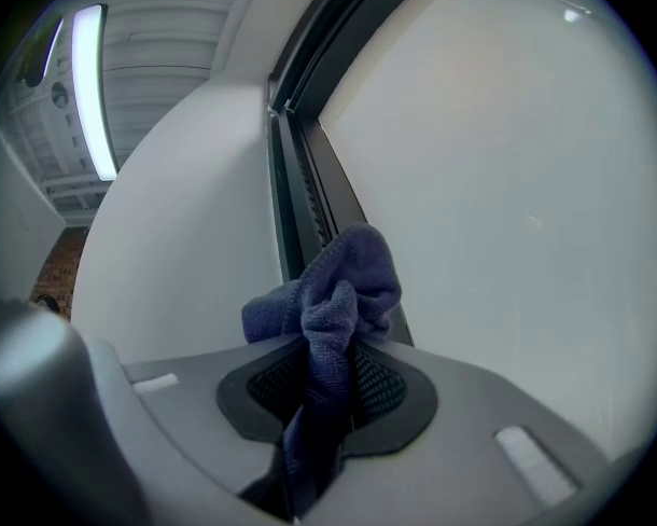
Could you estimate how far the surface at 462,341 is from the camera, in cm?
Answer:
10.5 cm.
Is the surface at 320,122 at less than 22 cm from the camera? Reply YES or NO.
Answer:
NO.
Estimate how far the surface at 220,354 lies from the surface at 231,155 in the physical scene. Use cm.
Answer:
34.5 cm.
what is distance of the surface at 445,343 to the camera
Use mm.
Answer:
117 mm.
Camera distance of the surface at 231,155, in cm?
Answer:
25.4 cm.
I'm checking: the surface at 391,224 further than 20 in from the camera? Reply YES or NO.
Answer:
NO.
